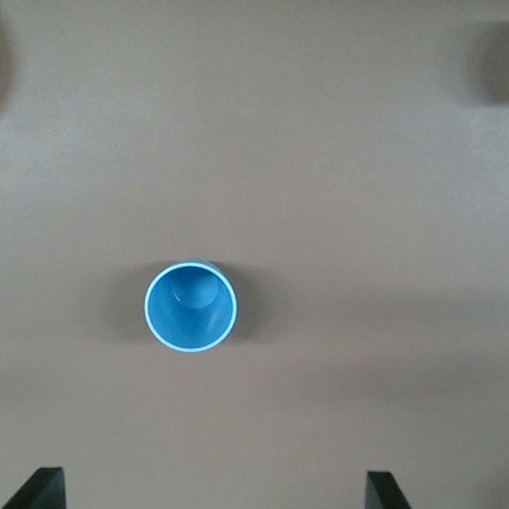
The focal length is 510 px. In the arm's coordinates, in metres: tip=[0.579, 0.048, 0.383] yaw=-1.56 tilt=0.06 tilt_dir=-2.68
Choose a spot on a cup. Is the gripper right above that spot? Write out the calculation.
Cup: pixel (190, 298)
Where the gripper would land: (229, 303)
Gap right in the image ~ -0.042 m
Gap up in the image ~ -0.007 m
Image right, in the arm's axes = (cos(yaw), sin(yaw)) = (cos(-1.56), sin(-1.56)) = (0.011, -1.000)
Image up, in the arm's axes = (-sin(yaw), cos(yaw)) = (1.000, 0.011)
Move = gap right * image right + gap up * image up = -0.042 * (0.011, -1.000) + (-0.007) * (1.000, 0.011) = (-0.007, 0.042) m
Goal = tip + move = (0.579, 0.048) + (-0.007, 0.042) = (0.572, 0.090) m
Distance to move = sqrt((-0.007)**2 + 0.042**2) = 0.043 m
Lined up (within 0.02 m)? 0.043 >= 0.02, so no
